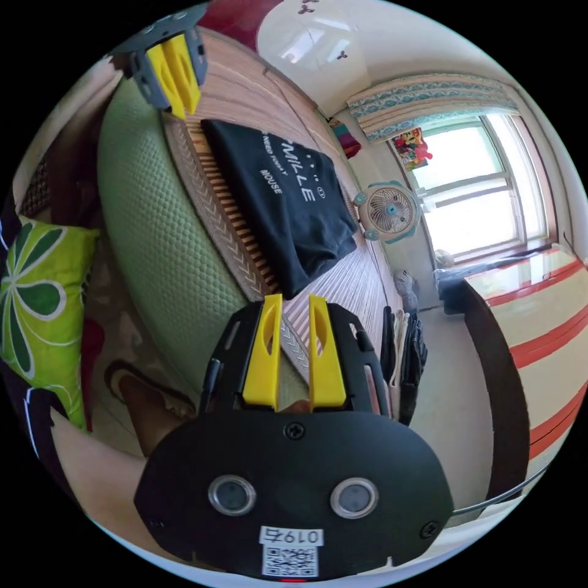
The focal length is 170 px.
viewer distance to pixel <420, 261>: 228cm
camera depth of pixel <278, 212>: 30cm
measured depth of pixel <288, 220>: 33cm
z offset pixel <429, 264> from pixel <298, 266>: 191cm
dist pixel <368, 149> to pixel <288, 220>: 275cm
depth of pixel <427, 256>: 220cm
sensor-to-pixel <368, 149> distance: 185cm
